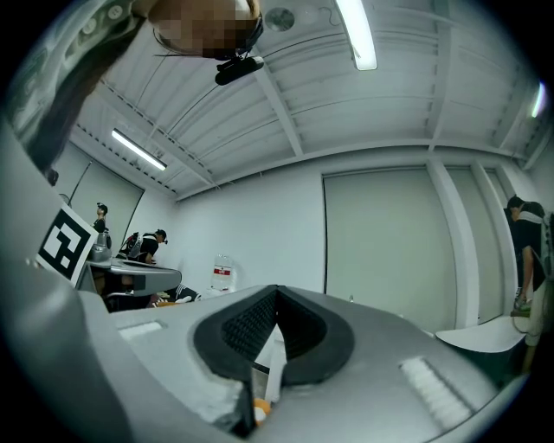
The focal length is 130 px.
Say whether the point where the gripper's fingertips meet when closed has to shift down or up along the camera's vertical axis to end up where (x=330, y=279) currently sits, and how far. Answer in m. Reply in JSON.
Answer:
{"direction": "down", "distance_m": 0.550}

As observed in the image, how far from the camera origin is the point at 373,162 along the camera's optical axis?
54.83 inches

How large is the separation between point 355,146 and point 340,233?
3.708ft

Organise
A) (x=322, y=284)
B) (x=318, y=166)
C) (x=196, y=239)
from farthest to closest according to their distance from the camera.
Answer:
(x=196, y=239) → (x=318, y=166) → (x=322, y=284)

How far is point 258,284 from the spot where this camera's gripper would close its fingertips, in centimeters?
147.0

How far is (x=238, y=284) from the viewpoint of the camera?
1.501 m

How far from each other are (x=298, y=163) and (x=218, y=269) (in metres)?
1.822

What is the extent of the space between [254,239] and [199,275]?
115.1 centimetres

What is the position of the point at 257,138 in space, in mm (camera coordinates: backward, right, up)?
(-1665, -279, 1193)

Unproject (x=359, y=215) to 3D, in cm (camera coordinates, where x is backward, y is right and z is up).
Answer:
(-137.5, 95.8, 7.9)

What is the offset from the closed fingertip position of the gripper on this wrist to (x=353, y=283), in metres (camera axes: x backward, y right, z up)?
(-1.038, 0.778, -0.560)

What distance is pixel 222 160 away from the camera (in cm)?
208.8

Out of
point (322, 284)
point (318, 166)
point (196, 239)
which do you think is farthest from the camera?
point (196, 239)

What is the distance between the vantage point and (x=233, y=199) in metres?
2.175

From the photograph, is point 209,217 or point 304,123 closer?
point 304,123

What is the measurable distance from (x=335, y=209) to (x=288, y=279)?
99.3cm

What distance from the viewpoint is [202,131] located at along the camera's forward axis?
1.543 m

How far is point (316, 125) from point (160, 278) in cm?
192.1

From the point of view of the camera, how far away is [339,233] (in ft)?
4.607

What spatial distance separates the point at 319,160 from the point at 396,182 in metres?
1.079

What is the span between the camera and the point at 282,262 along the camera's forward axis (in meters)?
1.410

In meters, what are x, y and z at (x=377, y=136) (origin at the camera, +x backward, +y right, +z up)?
(-1.270, 1.310, 1.127)

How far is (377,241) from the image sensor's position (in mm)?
1187

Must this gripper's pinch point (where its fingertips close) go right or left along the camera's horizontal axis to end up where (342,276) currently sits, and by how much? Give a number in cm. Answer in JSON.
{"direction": "right", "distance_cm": 68.2}

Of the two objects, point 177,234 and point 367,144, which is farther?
point 177,234

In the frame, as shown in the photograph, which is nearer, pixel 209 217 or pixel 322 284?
pixel 322 284

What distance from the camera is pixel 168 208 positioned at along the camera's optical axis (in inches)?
118.84
